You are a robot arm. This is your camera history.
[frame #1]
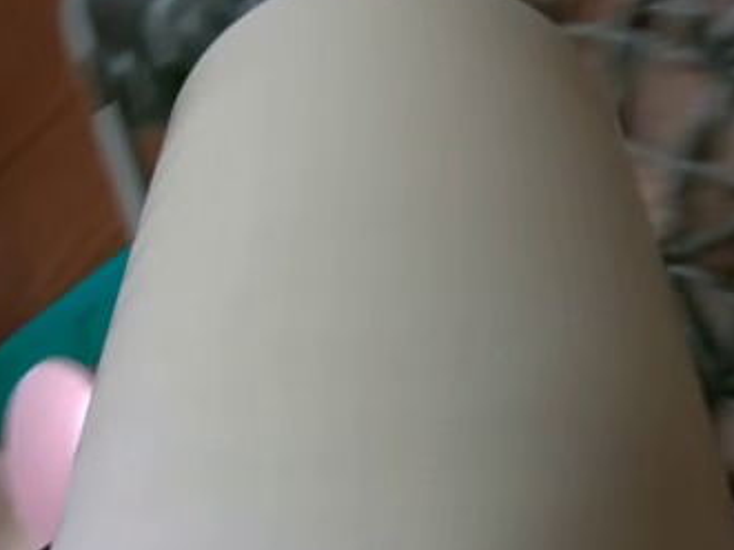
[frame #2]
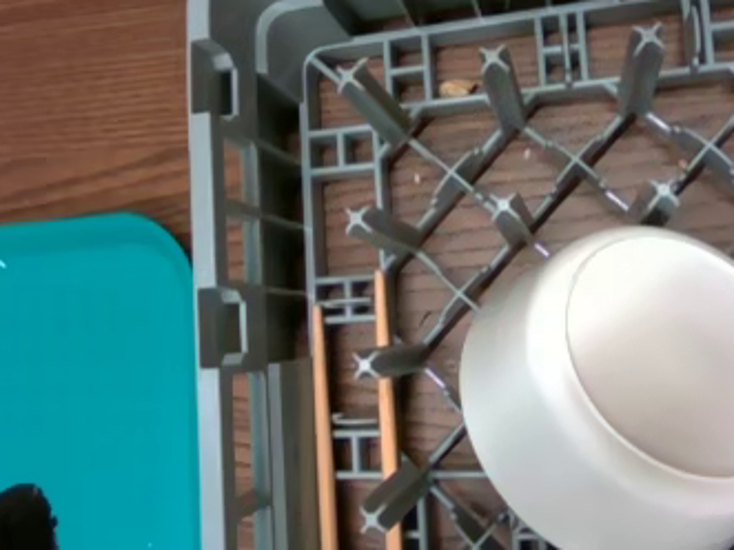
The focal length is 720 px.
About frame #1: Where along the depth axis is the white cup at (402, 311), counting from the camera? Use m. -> 0.066 metres
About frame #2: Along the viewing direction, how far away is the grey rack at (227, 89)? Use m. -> 0.289 metres
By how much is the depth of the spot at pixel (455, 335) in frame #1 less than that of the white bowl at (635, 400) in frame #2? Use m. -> 0.143 metres
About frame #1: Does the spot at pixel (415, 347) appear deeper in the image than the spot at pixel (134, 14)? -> No
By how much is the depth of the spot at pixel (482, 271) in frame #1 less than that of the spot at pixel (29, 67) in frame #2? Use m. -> 0.353 metres
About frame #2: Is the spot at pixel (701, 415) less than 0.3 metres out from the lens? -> Yes
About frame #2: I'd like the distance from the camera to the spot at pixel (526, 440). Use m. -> 0.218 metres
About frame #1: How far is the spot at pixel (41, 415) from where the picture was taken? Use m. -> 0.466 metres
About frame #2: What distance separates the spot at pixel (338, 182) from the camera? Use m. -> 0.353 metres
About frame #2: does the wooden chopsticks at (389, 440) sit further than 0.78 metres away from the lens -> No
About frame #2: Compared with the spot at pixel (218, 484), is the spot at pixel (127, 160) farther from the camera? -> Yes
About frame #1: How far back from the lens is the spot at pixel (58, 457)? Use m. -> 0.476 metres
